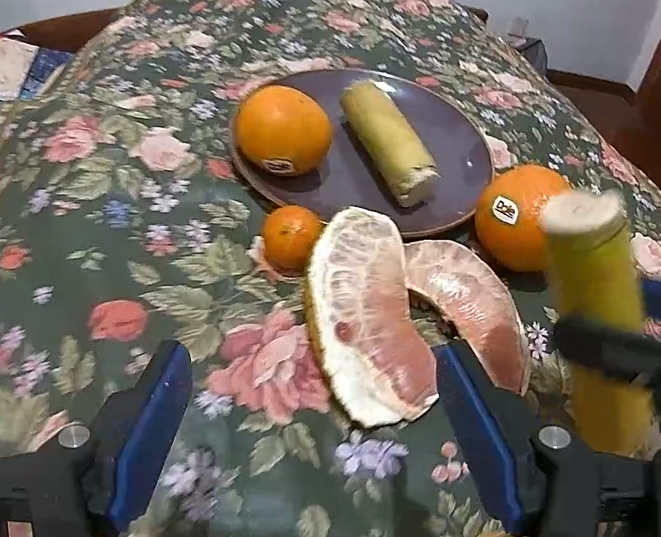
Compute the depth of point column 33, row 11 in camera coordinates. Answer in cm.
113.9 cm.

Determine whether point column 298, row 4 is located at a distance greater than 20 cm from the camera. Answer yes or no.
Yes.

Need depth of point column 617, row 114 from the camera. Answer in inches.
71.8 in.

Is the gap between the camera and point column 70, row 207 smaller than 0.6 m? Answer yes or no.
Yes.

